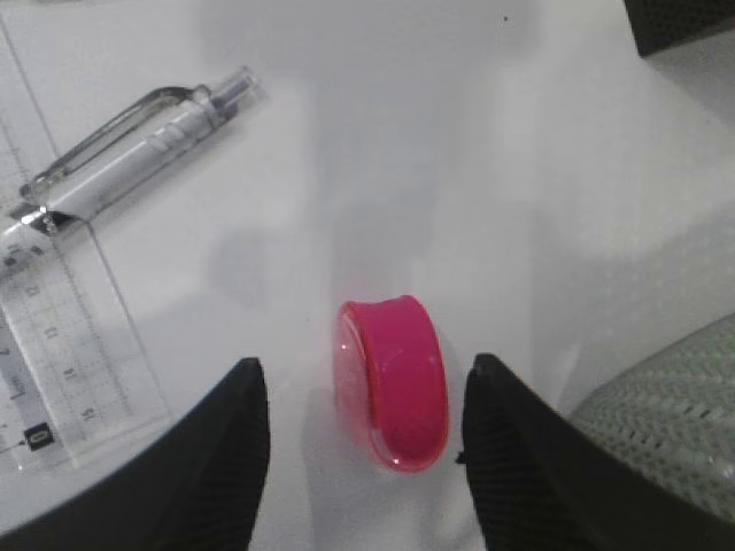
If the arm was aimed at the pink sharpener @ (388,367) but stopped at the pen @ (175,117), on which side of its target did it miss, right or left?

left

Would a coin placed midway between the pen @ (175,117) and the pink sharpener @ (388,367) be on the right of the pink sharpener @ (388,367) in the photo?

no

